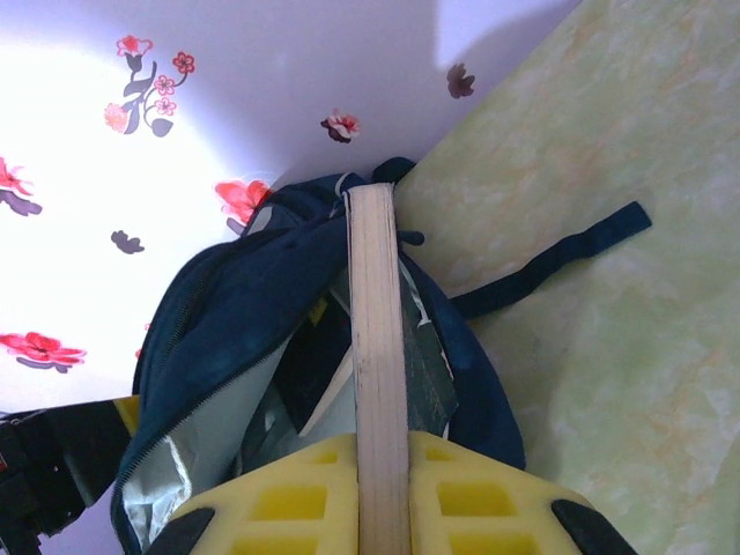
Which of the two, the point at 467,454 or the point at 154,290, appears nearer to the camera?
the point at 467,454

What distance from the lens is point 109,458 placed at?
10.44 inches

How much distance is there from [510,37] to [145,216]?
48.4 centimetres

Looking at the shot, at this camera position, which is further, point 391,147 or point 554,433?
point 391,147

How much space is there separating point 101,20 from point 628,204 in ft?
1.601

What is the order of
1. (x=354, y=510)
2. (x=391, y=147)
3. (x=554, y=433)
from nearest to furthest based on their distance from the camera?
1. (x=354, y=510)
2. (x=554, y=433)
3. (x=391, y=147)

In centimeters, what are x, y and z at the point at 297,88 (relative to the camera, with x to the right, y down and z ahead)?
(-8.3, -20.8, 49.2)

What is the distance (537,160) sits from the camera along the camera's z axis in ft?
1.369

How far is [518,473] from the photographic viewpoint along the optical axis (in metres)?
0.071

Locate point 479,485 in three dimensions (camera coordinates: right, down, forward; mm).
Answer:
(17, 33, 71)

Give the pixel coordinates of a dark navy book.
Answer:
(372,313)

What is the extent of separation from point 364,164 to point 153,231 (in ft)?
0.944

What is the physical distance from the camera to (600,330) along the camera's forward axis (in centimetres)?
31.5

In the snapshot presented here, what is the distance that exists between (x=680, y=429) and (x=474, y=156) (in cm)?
32.1

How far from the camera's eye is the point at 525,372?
0.344 metres

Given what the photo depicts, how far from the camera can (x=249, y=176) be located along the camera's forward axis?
1.819 feet

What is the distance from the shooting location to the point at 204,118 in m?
0.495

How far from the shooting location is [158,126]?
492 millimetres
